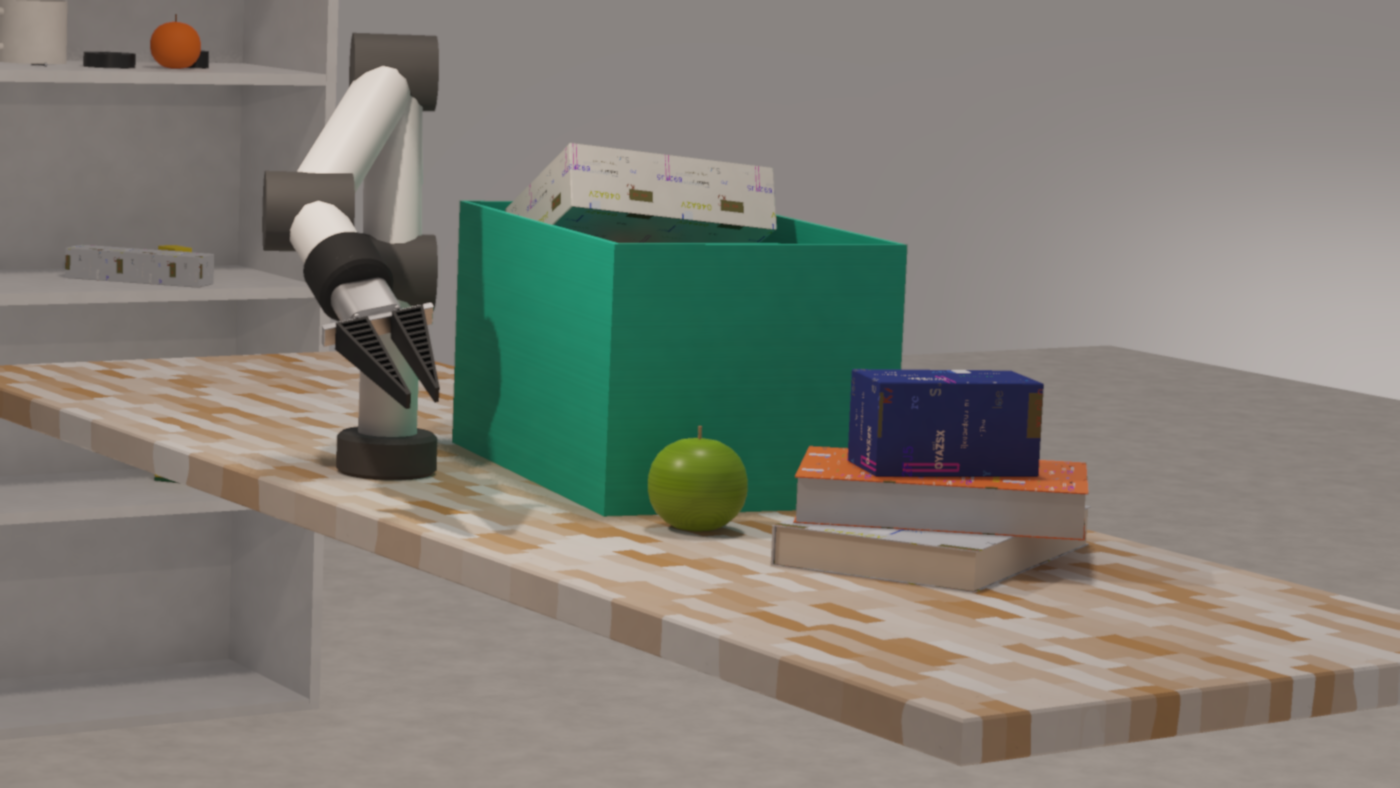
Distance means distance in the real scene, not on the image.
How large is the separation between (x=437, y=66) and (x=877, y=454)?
565 mm

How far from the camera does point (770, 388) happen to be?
2.693m

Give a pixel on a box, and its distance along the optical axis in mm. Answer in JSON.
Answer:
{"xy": [651, 197], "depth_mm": 2847}

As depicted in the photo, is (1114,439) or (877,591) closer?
(877,591)

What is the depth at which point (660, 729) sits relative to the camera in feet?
14.824

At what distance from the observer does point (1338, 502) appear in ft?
21.802

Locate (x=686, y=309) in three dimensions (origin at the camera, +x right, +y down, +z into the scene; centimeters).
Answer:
(-1.1, -6.8, 265.3)

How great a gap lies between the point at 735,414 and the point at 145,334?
210.8 centimetres

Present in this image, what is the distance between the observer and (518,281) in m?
2.827

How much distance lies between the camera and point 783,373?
269.5 cm

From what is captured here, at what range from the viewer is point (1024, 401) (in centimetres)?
251.0

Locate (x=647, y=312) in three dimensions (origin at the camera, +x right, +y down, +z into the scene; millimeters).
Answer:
(-42, -65, 2640)

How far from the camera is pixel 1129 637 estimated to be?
2.273 meters

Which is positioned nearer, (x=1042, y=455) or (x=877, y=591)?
(x=877, y=591)

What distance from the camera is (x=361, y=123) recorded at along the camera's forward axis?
2729mm

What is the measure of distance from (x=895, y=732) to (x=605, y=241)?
691mm

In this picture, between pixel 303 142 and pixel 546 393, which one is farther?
pixel 303 142

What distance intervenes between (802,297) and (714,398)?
0.111 meters
